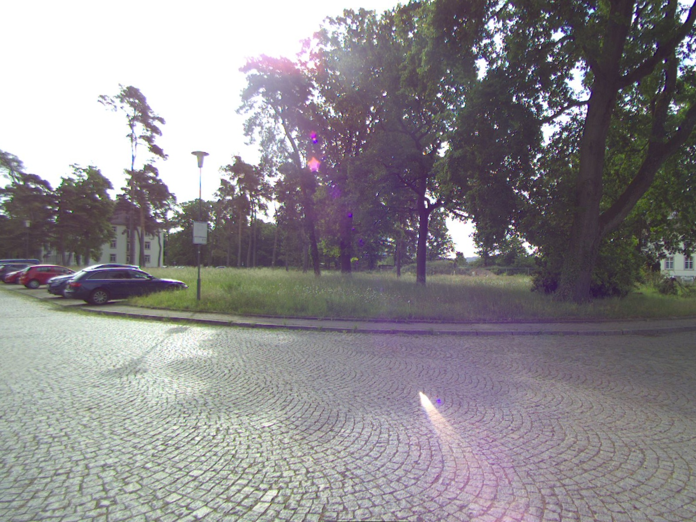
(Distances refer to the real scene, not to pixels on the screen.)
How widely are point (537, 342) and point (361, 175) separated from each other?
1681 centimetres

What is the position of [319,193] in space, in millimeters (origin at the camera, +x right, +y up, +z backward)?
(-2784, 6371, -42605)

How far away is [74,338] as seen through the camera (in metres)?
8.71

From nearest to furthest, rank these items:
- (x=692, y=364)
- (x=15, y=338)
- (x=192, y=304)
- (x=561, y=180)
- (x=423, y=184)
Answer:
1. (x=692, y=364)
2. (x=15, y=338)
3. (x=192, y=304)
4. (x=561, y=180)
5. (x=423, y=184)

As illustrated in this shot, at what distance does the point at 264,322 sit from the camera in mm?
11957

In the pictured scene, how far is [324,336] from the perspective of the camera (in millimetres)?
9636

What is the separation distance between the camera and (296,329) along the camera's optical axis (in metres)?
10.6

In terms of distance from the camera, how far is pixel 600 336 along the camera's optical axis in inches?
395

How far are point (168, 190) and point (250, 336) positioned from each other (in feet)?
257

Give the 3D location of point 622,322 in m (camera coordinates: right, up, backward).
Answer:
(7.97, -1.74, -11.99)

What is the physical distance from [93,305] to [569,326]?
50.4ft

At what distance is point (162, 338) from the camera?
897 cm

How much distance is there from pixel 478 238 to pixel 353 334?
5.13m

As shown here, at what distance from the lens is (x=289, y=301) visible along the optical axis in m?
14.0

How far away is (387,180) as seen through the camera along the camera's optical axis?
84.9 ft

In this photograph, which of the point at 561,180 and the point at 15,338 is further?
the point at 561,180

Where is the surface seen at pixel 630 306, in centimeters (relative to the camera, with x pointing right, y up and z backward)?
(999, -155, -1456)

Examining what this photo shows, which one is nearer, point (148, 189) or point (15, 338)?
point (15, 338)

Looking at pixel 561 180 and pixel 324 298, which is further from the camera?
pixel 561 180

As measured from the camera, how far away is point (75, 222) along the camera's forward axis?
6608 cm

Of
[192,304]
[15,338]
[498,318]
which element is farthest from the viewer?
[192,304]

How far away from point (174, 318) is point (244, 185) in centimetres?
6391

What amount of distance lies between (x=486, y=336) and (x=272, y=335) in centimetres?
491
